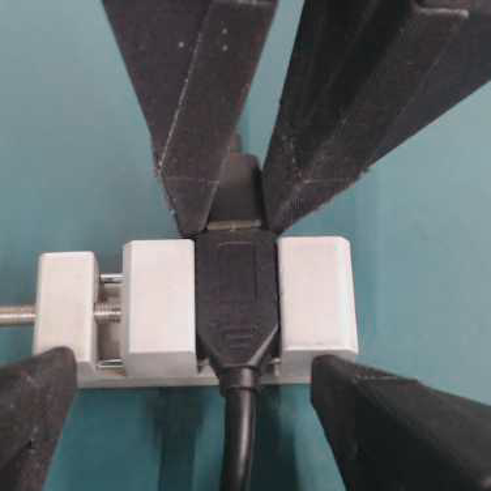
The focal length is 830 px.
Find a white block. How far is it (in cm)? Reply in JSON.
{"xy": [157, 287], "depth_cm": 16.6}
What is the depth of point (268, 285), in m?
0.17
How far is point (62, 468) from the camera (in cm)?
17.9
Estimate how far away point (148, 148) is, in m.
0.21
